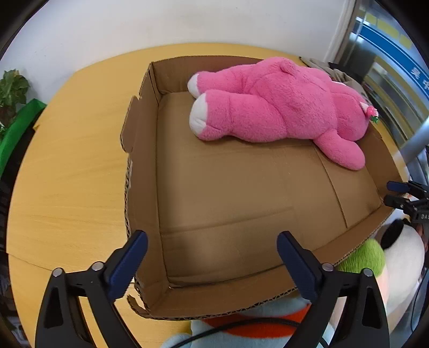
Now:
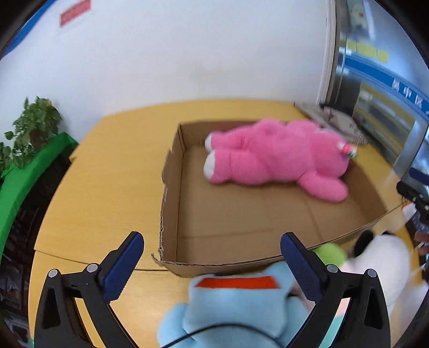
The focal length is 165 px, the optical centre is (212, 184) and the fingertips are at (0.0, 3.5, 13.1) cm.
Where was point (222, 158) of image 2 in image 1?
[218, 104]
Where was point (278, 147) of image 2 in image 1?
[299, 93]
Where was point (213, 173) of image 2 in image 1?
[205, 125]
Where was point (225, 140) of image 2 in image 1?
[219, 81]
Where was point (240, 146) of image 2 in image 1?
[241, 89]
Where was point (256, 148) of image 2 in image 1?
[267, 92]
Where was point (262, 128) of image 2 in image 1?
[275, 67]
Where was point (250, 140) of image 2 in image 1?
[257, 81]
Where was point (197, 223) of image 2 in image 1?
[186, 206]
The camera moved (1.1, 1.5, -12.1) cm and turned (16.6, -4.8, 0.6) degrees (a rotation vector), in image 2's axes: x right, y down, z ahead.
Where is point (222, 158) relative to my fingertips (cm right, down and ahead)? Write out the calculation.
Match in image 1: (218, 104)
Lens distortion: small
With the camera's turn undone = (218, 104) rotated by (-16.6, 4.8, -0.6) degrees = (230, 157)
Disparity in x = 230 - 222 = 8 px, too small to triangulate
Depth by eye ≈ 32.3 cm
Right of the camera = (x - centre x) × depth / focal length = (222 - 212) × 32.3 / 165 = 2.0 cm
Down from the camera = (y - centre y) × depth / focal length = (158 - 184) × 32.3 / 165 = -5.1 cm
Offset = (right, down, depth) - fingertips = (2.0, -5.1, 32.3) - (0.0, 3.5, 13.1) = (2.0, -8.6, 19.2) cm
Between the fingers? no
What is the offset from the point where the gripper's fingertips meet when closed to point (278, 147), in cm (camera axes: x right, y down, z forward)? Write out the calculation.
Match in image 1: (299, 93)
Lens distortion: too large to triangulate
Depth by eye ≈ 29.4 cm
Right of the camera ≈ 12.6 cm
Down from the camera ≈ -7.2 cm
Offset = (right, down, depth) - fingertips = (12.6, -7.2, 29.4) - (0.0, 3.5, 13.1) = (12.6, -10.7, 16.3) cm
Between the fingers? no
